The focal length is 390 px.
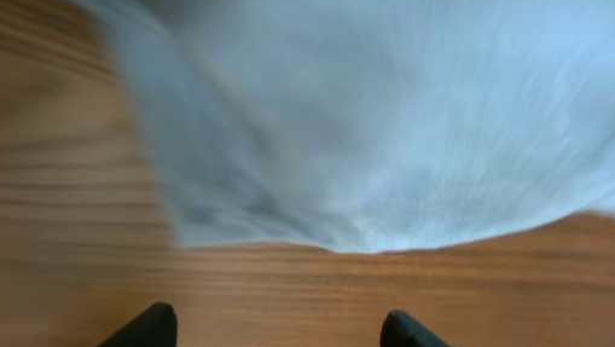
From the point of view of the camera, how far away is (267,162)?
0.447 feet

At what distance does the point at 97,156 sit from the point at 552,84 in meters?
0.156

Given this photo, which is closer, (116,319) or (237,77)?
(237,77)

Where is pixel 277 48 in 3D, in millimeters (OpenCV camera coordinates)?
(-9, -36, 114)

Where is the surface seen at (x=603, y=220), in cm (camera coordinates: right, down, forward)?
(14.1, 2.3, 19.5)

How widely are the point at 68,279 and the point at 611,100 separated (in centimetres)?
22.0

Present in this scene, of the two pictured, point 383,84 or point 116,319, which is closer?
point 383,84

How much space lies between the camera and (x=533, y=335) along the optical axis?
9.88 inches

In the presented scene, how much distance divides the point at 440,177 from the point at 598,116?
2.46 inches

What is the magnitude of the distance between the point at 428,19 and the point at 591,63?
0.215ft

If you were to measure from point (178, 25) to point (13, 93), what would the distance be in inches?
2.01

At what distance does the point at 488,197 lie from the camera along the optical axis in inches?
6.66

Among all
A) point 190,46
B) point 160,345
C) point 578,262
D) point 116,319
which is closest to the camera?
point 160,345

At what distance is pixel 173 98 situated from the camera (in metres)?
0.116

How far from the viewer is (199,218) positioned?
14.4cm

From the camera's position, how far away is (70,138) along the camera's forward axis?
117 millimetres

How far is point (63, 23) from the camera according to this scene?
0.099 meters

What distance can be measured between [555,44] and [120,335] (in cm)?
15.0

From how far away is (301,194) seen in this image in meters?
0.147

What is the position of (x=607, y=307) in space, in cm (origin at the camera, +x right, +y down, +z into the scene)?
(18.2, 8.2, 24.7)

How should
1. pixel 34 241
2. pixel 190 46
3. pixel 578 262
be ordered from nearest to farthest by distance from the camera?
pixel 190 46, pixel 34 241, pixel 578 262

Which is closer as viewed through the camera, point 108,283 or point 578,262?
point 108,283

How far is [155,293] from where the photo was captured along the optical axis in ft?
0.538
